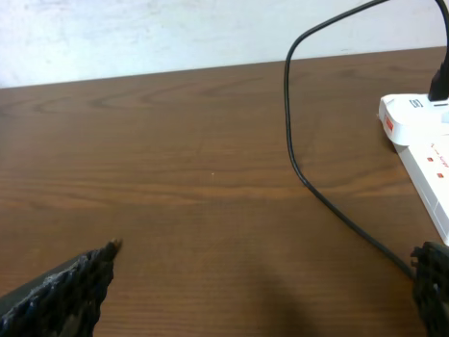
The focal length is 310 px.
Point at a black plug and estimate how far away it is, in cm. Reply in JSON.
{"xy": [442, 78], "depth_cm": 28.6}
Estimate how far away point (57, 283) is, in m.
0.076
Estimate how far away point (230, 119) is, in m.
0.431
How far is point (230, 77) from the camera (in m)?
0.542
